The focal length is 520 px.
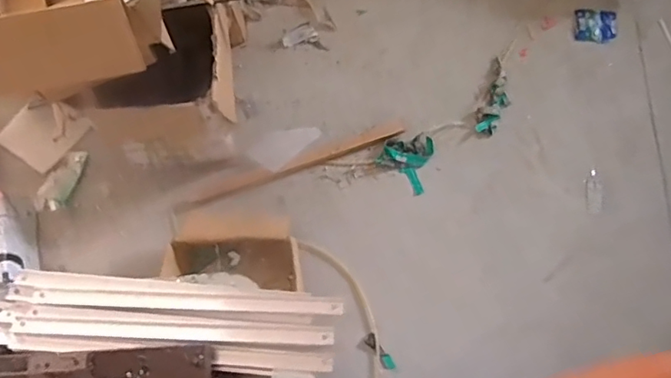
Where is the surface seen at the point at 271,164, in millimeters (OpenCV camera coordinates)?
(-193, -73, 1580)

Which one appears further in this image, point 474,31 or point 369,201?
point 474,31

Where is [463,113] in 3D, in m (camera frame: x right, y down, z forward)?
(0.395, -0.233, 1.616)

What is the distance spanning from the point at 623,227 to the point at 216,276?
4.310 feet

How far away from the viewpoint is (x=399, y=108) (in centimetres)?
163.1

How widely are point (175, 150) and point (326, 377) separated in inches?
29.82

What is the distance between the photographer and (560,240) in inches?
58.33

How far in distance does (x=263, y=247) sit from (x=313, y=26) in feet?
2.482

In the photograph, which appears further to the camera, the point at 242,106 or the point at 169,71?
the point at 242,106

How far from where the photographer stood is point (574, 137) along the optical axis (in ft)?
5.241

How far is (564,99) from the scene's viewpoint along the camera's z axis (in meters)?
1.625

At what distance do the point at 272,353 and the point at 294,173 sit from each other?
1047 mm

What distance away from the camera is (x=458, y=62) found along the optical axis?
66.10 inches

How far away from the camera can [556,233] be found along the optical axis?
4.891ft

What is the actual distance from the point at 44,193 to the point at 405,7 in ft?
4.171

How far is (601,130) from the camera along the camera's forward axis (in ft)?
5.258

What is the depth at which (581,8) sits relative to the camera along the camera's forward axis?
1.734 m

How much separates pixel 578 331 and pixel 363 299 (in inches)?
22.21

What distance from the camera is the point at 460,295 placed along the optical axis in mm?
1431

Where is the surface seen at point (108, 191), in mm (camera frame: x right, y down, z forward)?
(-681, 8, 1572)
